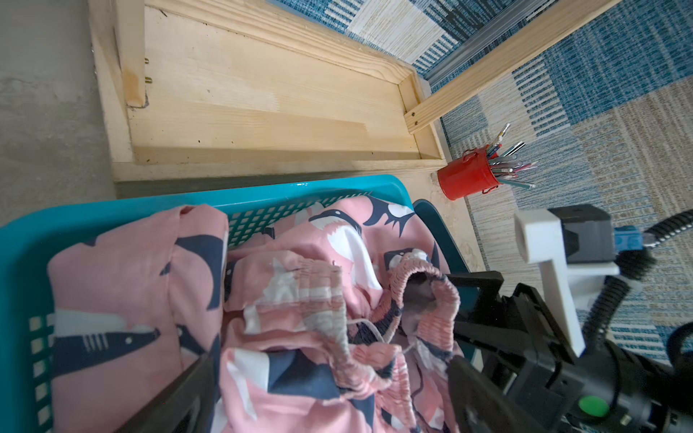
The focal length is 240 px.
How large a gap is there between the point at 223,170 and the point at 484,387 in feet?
0.743

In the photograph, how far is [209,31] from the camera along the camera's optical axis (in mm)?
296

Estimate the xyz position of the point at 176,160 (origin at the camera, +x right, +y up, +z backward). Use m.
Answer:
(-0.160, 0.047, -0.246)

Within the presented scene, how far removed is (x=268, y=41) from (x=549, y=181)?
0.623 metres

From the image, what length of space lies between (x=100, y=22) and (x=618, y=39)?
780 mm

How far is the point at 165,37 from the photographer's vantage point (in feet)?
0.865

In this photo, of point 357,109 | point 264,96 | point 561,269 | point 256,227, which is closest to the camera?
point 561,269

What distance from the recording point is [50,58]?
0.687 ft

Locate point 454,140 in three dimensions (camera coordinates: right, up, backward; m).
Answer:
(0.331, 0.182, -0.672)

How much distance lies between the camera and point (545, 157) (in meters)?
0.538

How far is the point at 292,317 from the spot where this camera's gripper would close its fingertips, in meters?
0.049

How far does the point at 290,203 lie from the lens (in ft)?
0.694

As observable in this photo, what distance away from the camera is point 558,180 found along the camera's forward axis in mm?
525

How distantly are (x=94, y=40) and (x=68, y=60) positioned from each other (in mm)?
55

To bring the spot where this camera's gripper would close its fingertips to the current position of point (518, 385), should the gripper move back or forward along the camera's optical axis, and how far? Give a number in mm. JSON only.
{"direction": "back", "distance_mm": 27}

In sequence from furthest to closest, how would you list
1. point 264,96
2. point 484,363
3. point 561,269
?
1. point 264,96
2. point 561,269
3. point 484,363

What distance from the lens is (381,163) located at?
1.319ft

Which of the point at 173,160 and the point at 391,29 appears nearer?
the point at 173,160

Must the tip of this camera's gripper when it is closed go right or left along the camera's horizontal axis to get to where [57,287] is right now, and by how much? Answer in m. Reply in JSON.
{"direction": "left", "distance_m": 0.125}

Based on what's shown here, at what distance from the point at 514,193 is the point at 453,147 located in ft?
0.619

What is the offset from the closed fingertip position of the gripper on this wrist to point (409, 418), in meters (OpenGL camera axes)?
(0.049, -0.078, -0.065)

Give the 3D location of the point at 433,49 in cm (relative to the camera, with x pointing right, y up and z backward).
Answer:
(25.9, 39.7, -63.8)

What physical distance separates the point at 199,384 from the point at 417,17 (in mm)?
694

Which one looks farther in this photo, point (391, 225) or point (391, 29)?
point (391, 29)

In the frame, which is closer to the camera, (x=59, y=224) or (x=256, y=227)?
(x=59, y=224)

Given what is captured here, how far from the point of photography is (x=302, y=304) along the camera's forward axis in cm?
13.9

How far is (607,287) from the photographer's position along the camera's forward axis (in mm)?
166
